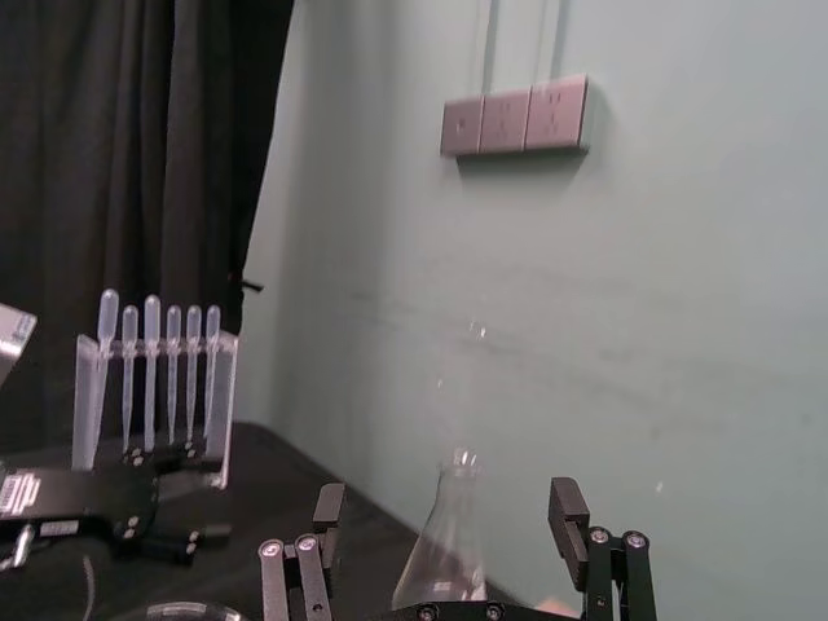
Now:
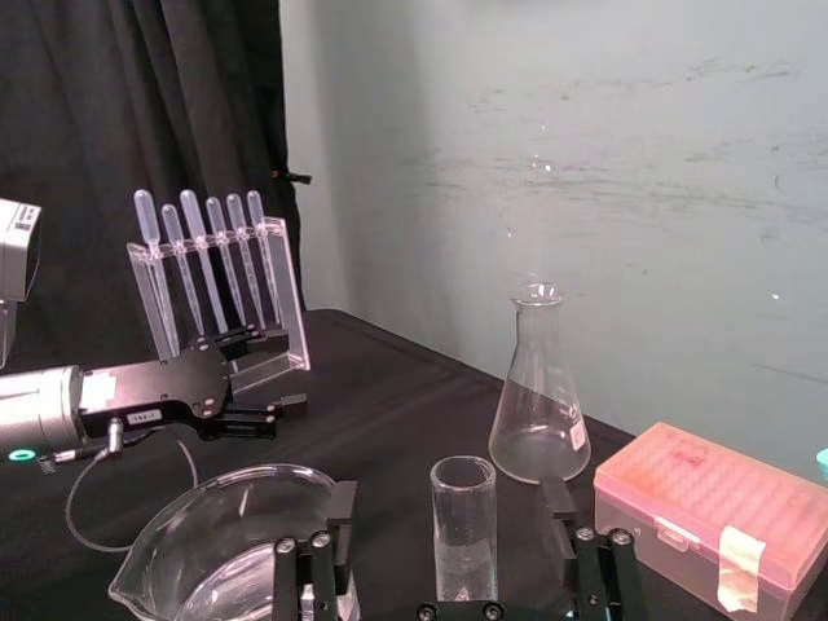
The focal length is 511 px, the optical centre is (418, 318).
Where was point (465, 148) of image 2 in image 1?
[412, 296]
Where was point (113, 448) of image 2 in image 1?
[18, 560]
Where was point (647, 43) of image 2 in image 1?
[575, 253]
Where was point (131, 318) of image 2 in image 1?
[34, 391]
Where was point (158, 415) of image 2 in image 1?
[74, 528]
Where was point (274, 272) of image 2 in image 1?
[215, 386]
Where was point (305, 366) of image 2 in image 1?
[222, 483]
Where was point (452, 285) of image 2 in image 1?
[377, 417]
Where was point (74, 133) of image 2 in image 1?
[39, 202]
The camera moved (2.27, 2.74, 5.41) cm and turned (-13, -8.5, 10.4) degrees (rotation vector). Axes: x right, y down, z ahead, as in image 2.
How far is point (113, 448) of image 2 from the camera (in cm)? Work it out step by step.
Same point in image 1: (18, 560)
Lens distortion: small
Without the rotation = (18, 560) rotated by (13, 8.5, -10.4) degrees = (185, 465)
Parallax in x = 185 - 113 = 72 px
Pixels from centre = 185 - 418 = -233 px
Depth = (focal length × move right - pixels from centre × move ahead) / parallax = (511 × 2.27 - (-233) × 5.41) / 72 = (1159.97 - (-1260.53)) / 72 = 2420.5 / 72 = 33.6 cm
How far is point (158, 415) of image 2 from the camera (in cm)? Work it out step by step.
Same point in image 1: (74, 528)
Lens distortion: small
Without the rotation = (74, 528) rotated by (13, 8.5, -10.4) degrees = (220, 435)
Parallax in x = 220 - 158 = 62 px
Pixels from centre = 220 - 418 = -198 px
Depth = (focal length × move right - pixels from centre × move ahead) / parallax = (511 × 2.27 - (-198) × 5.41) / 62 = (1159.97 - (-1071.18)) / 62 = 2231.15 / 62 = 36.0 cm
